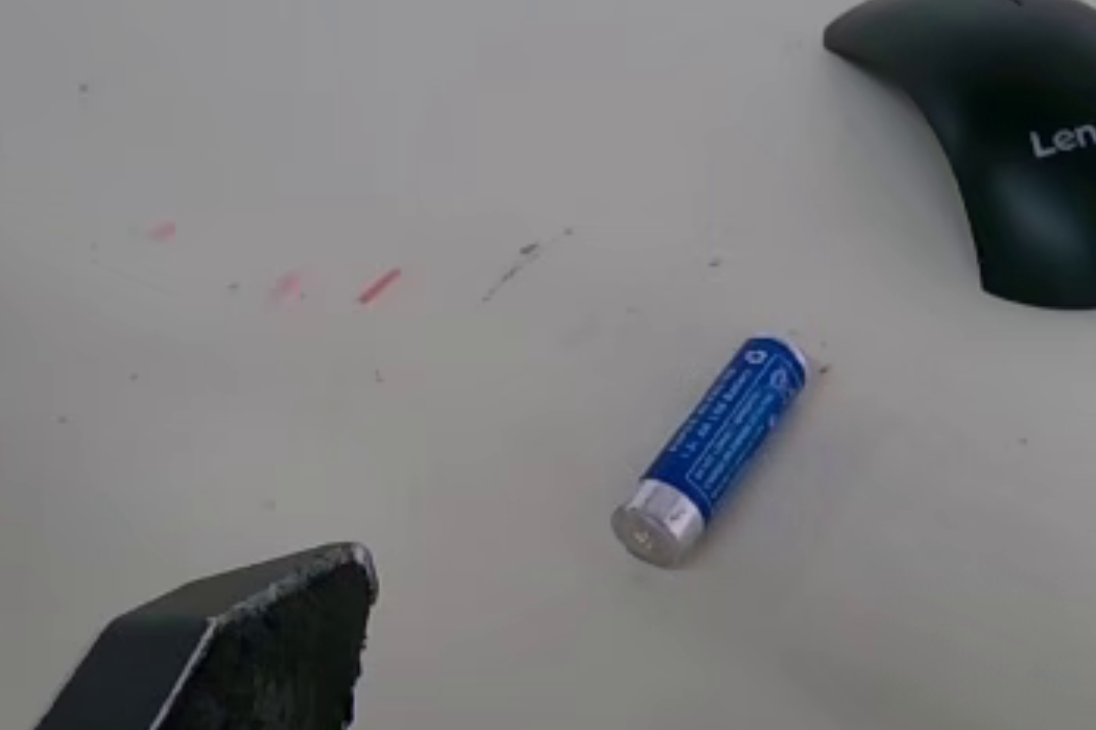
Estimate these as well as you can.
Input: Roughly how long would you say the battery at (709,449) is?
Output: I'd guess 4.9 centimetres.
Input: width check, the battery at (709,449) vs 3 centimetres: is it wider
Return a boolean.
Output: False
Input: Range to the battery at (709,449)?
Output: 21.2 centimetres or so.
